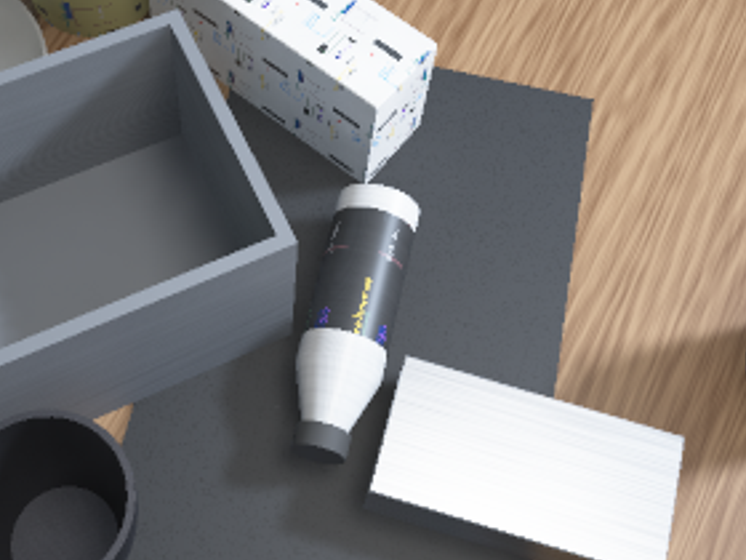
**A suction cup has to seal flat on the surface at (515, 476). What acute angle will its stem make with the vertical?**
0 deg.

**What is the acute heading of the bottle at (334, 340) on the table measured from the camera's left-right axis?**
77 deg.

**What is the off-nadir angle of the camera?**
24 deg.

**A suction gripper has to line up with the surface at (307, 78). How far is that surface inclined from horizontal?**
89 deg.

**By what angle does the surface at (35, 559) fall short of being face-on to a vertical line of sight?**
0 deg.

